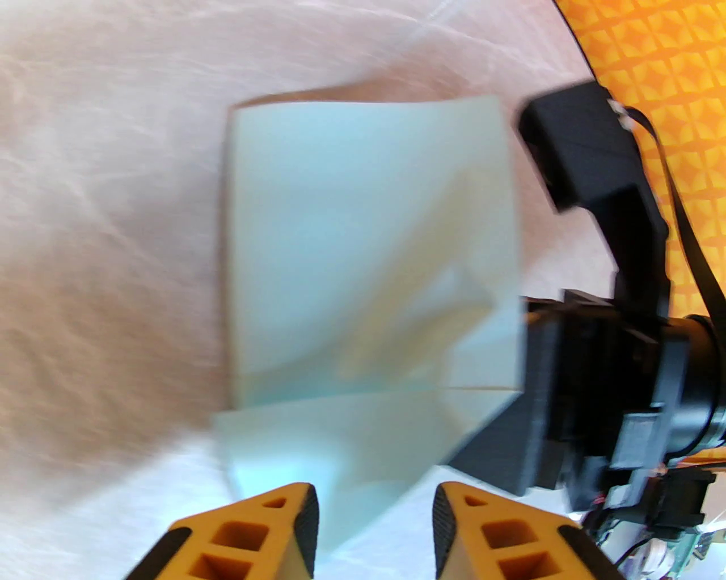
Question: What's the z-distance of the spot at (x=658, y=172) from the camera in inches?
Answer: About 16.4 inches

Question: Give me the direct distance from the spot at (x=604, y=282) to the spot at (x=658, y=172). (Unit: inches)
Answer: About 11.9 inches

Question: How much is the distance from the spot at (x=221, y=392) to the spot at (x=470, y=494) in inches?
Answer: About 3.5 inches

